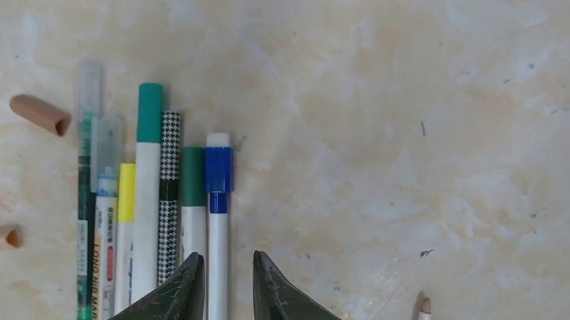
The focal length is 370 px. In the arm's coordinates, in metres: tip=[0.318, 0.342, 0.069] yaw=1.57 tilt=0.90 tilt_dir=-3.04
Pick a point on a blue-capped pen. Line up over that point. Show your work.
Blue-capped pen: pixel (219, 215)
Where the gripper would land: (242, 250)
Gap right in the picture ~ -0.010 m
Gap up in the picture ~ 0.019 m
Picture right, in the arm's axes = (cos(yaw), sin(yaw)) = (cos(1.57), sin(1.57)) = (0.001, 1.000)
Picture up, in the arm's axes = (-sin(yaw), cos(yaw)) = (-1.000, 0.001)
Move = gap right * picture right + gap up * picture up = -0.010 * (0.001, 1.000) + 0.019 * (-1.000, 0.001) = (-0.019, -0.010) m
Target = tip + move = (0.318, 0.342) + (-0.019, -0.010) = (0.299, 0.332) m
Distance to move = sqrt((-0.019)**2 + (-0.010)**2) = 0.021 m
Lined up before moving (within 0.02 m)? 0.021 >= 0.02, so no
